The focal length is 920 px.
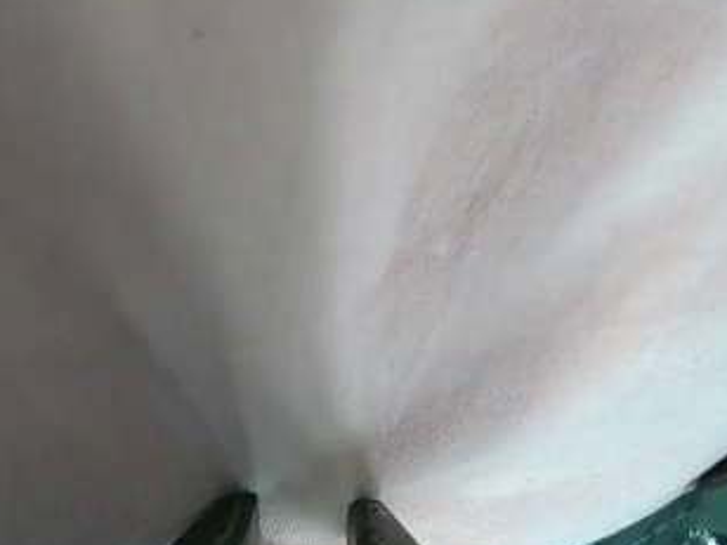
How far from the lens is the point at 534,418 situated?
0.487ft

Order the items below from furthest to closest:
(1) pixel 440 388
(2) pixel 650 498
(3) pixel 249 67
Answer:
1. (2) pixel 650 498
2. (1) pixel 440 388
3. (3) pixel 249 67

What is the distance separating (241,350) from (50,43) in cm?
4.9

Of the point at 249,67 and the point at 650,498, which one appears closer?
the point at 249,67

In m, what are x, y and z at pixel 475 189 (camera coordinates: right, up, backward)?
(0.014, 0.010, -0.119)

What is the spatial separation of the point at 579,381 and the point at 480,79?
0.06 meters

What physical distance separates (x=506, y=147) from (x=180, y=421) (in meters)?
0.06

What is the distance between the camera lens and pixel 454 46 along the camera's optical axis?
0.10m

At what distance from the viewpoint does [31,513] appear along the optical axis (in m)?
0.12

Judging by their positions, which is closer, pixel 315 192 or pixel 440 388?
pixel 315 192

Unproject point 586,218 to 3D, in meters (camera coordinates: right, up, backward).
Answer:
(0.030, 0.007, -0.130)

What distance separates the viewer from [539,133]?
0.385 feet

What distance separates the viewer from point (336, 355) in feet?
0.42

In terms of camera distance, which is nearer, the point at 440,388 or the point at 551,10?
the point at 551,10

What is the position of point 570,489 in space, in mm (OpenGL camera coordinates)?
(40, -42, -176)

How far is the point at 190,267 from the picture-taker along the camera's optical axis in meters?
0.11

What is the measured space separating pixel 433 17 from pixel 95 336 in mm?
52

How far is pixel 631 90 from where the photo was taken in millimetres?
119

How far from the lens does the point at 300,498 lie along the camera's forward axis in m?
0.14

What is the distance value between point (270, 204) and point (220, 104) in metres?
0.01

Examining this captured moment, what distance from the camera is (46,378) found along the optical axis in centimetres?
10.8

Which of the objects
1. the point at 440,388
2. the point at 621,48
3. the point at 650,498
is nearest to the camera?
the point at 621,48
